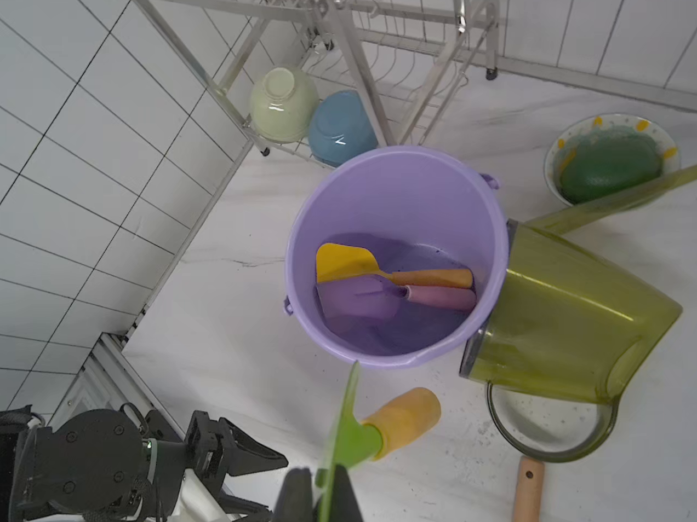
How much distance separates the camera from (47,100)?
0.473 metres

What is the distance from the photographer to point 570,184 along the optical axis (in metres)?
0.451

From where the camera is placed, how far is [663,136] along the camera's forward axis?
1.426 feet

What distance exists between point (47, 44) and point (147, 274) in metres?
0.374

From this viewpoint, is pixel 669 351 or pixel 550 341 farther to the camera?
pixel 669 351

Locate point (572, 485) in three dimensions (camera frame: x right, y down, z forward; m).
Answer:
(0.231, 0.220, 0.396)

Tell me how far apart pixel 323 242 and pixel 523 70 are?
405 millimetres

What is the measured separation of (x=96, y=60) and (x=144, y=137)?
118 mm

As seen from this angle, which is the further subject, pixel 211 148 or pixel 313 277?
pixel 211 148

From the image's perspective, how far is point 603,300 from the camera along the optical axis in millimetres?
366

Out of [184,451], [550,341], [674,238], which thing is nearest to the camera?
[184,451]

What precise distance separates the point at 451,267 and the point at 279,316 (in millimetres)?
265

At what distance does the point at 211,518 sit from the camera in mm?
256

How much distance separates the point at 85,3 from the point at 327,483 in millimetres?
635

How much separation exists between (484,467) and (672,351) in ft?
0.739

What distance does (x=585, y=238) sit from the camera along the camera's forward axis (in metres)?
0.476

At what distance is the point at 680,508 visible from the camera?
1.207 feet

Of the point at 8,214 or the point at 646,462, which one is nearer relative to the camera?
the point at 646,462

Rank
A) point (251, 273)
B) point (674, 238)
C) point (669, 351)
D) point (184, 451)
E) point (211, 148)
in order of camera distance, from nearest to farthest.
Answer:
point (184, 451), point (669, 351), point (674, 238), point (251, 273), point (211, 148)

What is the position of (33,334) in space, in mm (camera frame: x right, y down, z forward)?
(-524, 114, 562)

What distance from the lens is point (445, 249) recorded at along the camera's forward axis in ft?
1.683

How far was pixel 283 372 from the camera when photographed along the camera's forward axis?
537 millimetres

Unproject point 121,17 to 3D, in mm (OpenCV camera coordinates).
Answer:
(-324, -322, 510)
